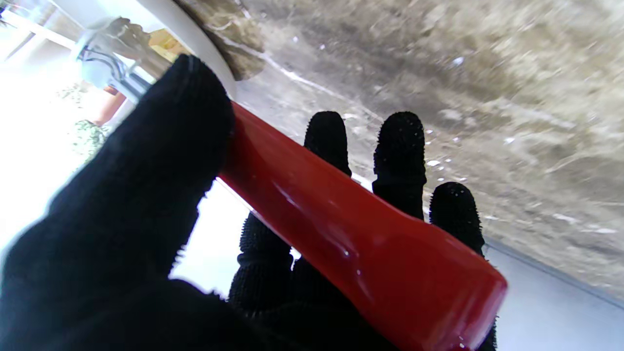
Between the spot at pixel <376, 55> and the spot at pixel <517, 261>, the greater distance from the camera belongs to the spot at pixel <517, 261>.
